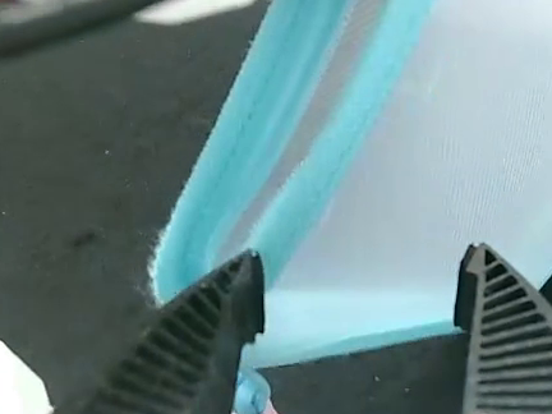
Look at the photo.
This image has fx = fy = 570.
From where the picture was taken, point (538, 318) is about 10.0 centimetres away.
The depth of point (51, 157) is 36.2 centimetres.
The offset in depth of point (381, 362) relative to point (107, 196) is -7.6 centimetres.
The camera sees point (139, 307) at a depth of 29.3 centimetres.
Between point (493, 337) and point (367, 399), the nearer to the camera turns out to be point (493, 337).
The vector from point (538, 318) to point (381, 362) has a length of 17.0 centimetres.
